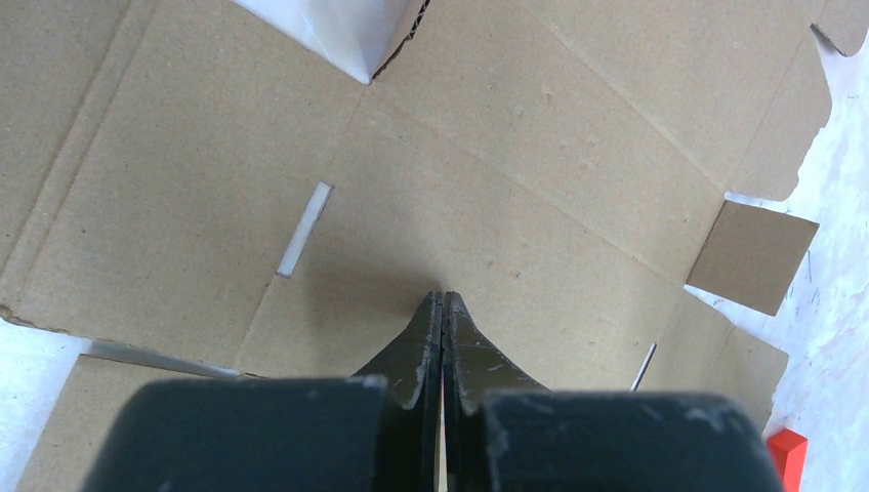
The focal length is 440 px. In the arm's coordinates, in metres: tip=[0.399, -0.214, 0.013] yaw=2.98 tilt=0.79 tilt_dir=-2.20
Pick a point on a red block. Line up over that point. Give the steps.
Red block: pixel (788, 445)
Where the gripper would land: (438, 301)
Offset right in the image ~ 0.260 m
Offset up in the image ~ -0.137 m
Image right, in the arm's axes = (cos(yaw), sin(yaw)) = (cos(2.98), sin(2.98)) = (-0.987, 0.161)
Image up, in the arm's axes = (-sin(yaw), cos(yaw)) = (-0.161, -0.987)
Move = offset right * image right + offset up * image up = 0.260 * (-0.987, 0.161) + (-0.137) * (-0.161, -0.987) = (-0.235, 0.177) m
Target = tip + move = (0.399, -0.214) + (-0.235, 0.177) = (0.164, -0.037) m
Length of the move = sqrt((-0.235)**2 + 0.177**2) = 0.294 m
Lined up before moving (within 0.02 m)? 0.294 >= 0.02, so no
